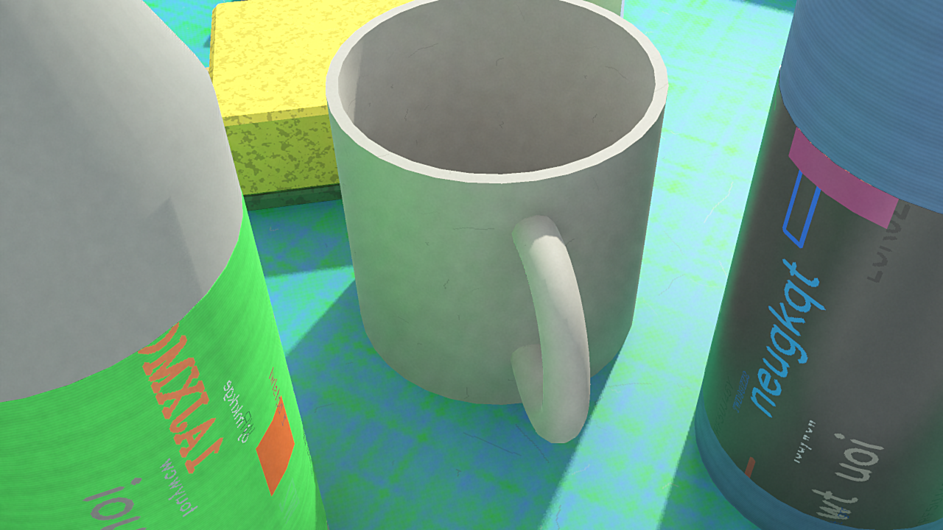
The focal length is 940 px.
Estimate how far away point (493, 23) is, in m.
0.260
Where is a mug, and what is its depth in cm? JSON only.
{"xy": [476, 226], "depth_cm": 20.7}
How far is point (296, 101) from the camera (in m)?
0.290
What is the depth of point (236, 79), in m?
0.299
